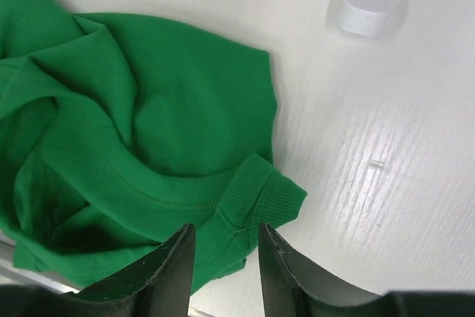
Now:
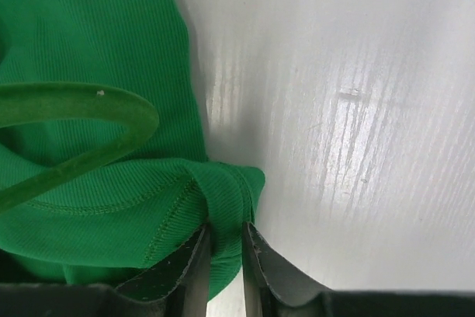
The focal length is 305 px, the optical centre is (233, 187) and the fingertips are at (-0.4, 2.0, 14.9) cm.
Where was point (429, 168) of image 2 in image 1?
[425, 224]
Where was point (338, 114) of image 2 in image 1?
[367, 176]
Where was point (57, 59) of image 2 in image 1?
[188, 109]
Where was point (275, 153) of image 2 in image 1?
[318, 195]
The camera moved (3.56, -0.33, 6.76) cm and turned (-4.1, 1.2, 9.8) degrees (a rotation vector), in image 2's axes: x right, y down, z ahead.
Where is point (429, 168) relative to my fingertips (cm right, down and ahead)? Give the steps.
In image 1: (425, 224)
Lens distortion: small, but the parallax is too slight for a reliable depth
Depth ~ 15.4 cm
Right of the camera = (x - centre x) * depth / focal length = (429 - 233) * 15.4 / 305 = 9.9 cm
Down from the camera = (y - centre y) * depth / focal length = (168 - 187) * 15.4 / 305 = -1.0 cm
Offset = (right, down, depth) - fingertips = (9.9, -1.0, 15.4) - (-0.4, 2.0, 14.9) = (10.3, -3.0, 0.5) cm
Between the fingers? no
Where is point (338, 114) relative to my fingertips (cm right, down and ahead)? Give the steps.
In image 1: (367, 176)
Lens distortion: small
Corrected for the turn = (367, 176) rotated by (4.1, -1.2, -9.8) degrees = (355, 132)
Shift in y = 132 - 114 = 18 px
Pixels from centre = 132 - 187 = -55 px
Depth = (focal length * move down - pixels from centre * move ahead) / shift = (305 * (-0.33) - (-55) * 6.76) / 18 = (-100.65 - (-371.8)) / 18 = 271.15 / 18 = 15.1 cm
Right of the camera = (x - centre x) * depth / focal length = (338 - 233) * 15.1 / 305 = 5.2 cm
Down from the camera = (y - centre y) * depth / focal length = (114 - 187) * 15.1 / 305 = -3.6 cm
Offset = (right, down, depth) - fingertips = (5.2, -3.6, 15.1) - (-0.4, 2.0, 14.9) = (5.6, -5.6, 0.2) cm
Between the fingers? no
